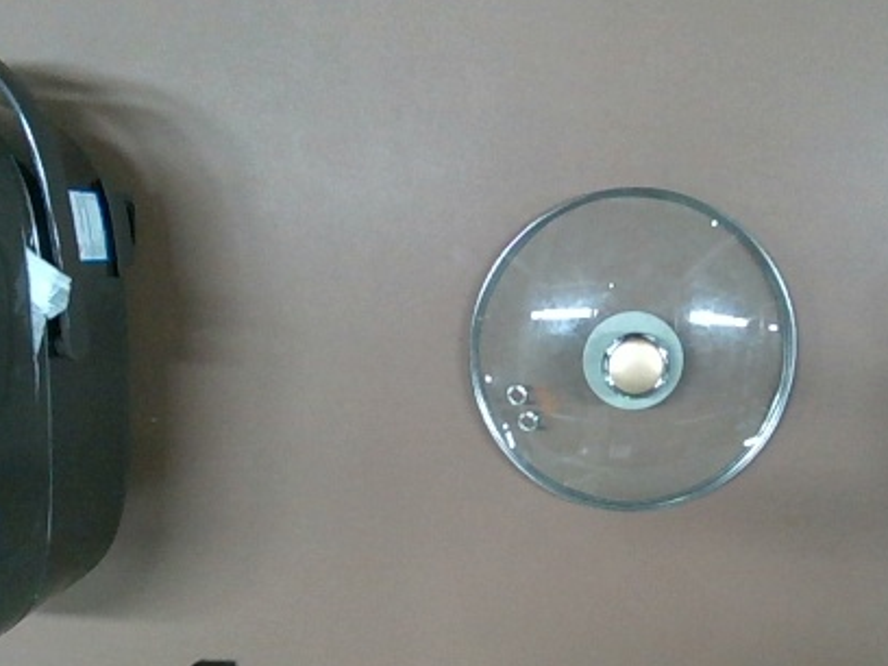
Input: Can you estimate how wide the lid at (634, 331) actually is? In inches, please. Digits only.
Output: 9.5
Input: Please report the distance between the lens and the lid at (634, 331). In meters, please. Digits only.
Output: 0.587
